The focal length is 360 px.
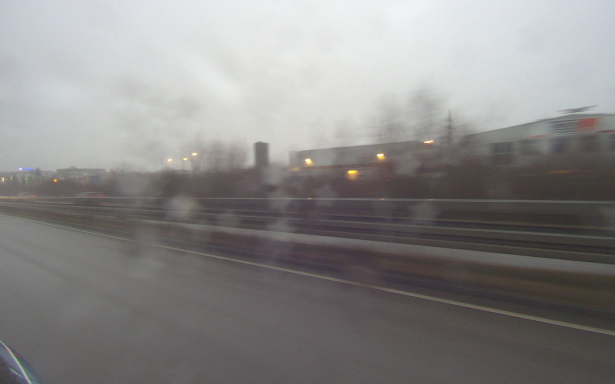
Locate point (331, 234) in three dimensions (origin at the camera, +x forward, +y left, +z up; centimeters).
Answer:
(699, -46, -80)

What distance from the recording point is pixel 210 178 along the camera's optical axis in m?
33.6

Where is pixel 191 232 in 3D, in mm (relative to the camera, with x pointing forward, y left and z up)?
(11596, 3797, -1285)

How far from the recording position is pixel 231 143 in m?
33.8

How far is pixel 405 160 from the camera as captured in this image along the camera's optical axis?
72.6ft

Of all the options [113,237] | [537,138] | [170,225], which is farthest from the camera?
[537,138]

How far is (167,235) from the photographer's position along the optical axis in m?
10.9

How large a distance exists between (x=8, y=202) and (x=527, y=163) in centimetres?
3785

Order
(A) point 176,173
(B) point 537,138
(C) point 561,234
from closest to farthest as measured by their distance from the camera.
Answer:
(C) point 561,234 < (A) point 176,173 < (B) point 537,138

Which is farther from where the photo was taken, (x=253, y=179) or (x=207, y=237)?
(x=253, y=179)

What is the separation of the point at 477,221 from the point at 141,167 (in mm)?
48555

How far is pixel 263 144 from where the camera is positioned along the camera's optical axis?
69.2 m

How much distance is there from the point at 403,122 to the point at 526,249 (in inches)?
887

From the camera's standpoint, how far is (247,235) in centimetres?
1084

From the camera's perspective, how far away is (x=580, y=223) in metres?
4.99

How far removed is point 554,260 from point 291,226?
469 centimetres

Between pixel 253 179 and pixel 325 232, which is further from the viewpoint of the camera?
pixel 253 179

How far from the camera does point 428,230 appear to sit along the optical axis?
5780 mm

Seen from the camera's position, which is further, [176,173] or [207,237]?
[176,173]

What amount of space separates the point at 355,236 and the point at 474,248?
2052 millimetres

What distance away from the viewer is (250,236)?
34.2 feet

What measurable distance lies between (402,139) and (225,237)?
18.4 metres

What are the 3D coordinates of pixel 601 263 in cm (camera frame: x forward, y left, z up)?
(447, -362, -86)
